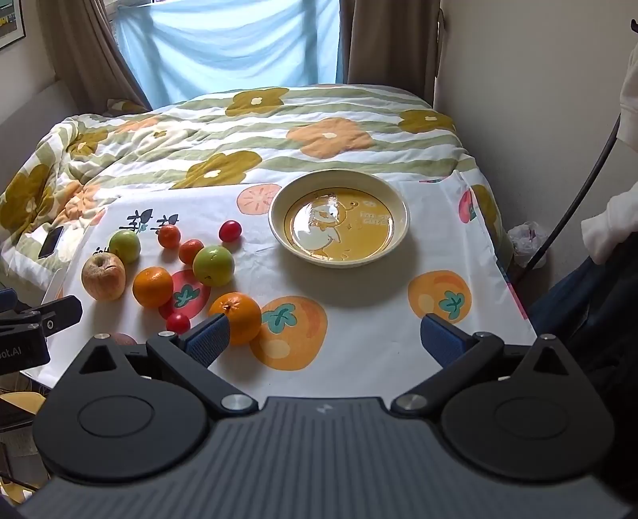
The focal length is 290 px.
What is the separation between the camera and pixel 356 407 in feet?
0.181

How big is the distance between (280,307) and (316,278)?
0.061 meters

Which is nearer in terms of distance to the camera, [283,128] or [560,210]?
[560,210]

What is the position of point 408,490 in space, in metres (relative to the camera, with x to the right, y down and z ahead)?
(0.013, 0.038, 0.033)

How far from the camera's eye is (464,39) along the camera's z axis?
96.4 centimetres

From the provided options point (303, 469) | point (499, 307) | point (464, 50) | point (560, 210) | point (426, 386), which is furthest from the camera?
point (464, 50)

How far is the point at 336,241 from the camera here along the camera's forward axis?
16.38 inches

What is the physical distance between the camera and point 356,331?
332mm

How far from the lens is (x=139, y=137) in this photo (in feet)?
3.382

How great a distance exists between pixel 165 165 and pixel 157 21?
105.7 cm

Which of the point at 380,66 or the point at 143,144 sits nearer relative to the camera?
the point at 143,144

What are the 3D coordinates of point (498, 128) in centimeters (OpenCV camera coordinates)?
(66.0, -43.7, 91.6)

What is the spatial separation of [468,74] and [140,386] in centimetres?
141.1

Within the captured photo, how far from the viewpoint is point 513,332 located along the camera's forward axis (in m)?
0.266

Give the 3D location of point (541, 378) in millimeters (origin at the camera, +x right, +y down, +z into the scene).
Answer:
(54, 33, 53)

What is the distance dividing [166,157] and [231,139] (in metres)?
0.261

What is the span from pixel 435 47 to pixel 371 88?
1.377 feet

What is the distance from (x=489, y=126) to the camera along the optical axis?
967 millimetres

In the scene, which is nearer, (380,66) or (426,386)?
(426,386)

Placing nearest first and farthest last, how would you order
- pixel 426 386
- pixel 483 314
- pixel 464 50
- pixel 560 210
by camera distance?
1. pixel 426 386
2. pixel 483 314
3. pixel 560 210
4. pixel 464 50

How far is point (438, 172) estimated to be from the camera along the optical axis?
0.821m

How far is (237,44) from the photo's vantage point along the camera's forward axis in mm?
1326

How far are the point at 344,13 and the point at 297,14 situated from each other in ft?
0.859
